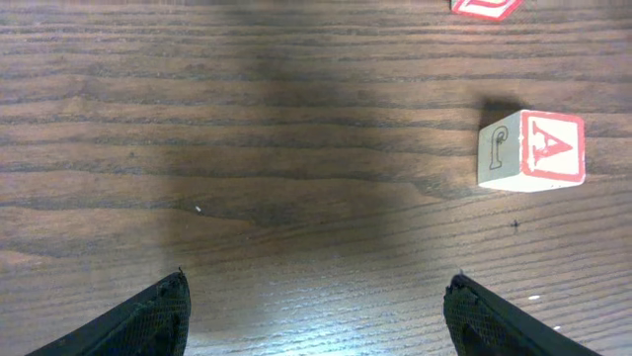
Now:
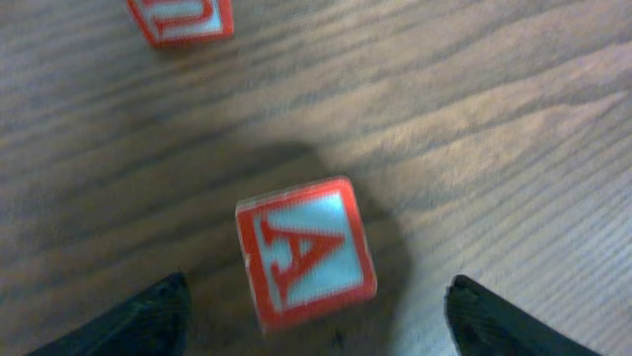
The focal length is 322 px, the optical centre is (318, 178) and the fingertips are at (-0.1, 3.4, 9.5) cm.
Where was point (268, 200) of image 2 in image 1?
[538, 111]
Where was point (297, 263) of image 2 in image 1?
[546, 149]
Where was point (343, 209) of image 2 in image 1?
[576, 132]
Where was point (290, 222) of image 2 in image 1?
[547, 128]
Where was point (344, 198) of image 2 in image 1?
[578, 127]
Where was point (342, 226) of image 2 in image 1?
[573, 141]
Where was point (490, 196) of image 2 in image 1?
out of view
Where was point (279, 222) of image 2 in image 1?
[541, 125]
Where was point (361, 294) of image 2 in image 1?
[574, 179]
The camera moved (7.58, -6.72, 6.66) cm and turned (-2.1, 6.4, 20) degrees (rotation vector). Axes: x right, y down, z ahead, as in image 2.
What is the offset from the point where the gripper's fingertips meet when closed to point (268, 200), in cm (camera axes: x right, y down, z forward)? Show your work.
Match in image 1: (538, 111)
Lens distortion: small
Without the rotation = (538, 111) rotated by (2.1, -6.4, -20) degrees = (456, 41)
Disparity in x = 456 - 268 = 188 px
Pixels from centre = 456 - 318 = 138 px
Depth = (focal length * move right - pixels from centre * move ahead) / disparity = (322 * 7.58 - 138 * 6.66) / 188 = (2440.76 - 919.08) / 188 = 1521.68 / 188 = 8.1 cm
Right of the camera = (x - centre x) * depth / focal length = (268 - 318) * 8.1 / 322 = -1.3 cm
Down from the camera = (y - centre y) * depth / focal length = (200 - 178) * 8.1 / 322 = 0.6 cm
Offset = (right, down, depth) - fingertips = (-1.3, 0.6, 8.1) - (-0.1, 3.4, 9.5) = (-1.2, -2.8, -1.4) cm
Between the fingers? no
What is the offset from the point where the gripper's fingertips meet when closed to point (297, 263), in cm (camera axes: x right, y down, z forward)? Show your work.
Match in image 1: (546, 149)
Lens distortion: small
Without the rotation = (546, 149) rotated by (2.1, -6.4, -20) degrees = (474, 74)
Disparity in y = 74 - 263 = -189 px
Pixels from centre = 74 - 178 = -104 px
Depth = (focal length * move down - pixels from centre * move ahead) / disparity = (322 * (-6.72) - (-104) * 6.66) / (-189) = (-2163.84 - (-692.64)) / (-189) = -1471.2 / (-189) = 7.8 cm
Right of the camera = (x - centre x) * depth / focal length = (297 - 318) * 7.8 / 322 = -0.5 cm
Down from the camera = (y - centre y) * depth / focal length = (263 - 178) * 7.8 / 322 = 2.1 cm
Offset = (right, down, depth) - fingertips = (-0.5, 2.1, 7.8) - (-0.1, 3.4, 9.5) = (-0.4, -1.3, -1.7) cm
Between the fingers? no
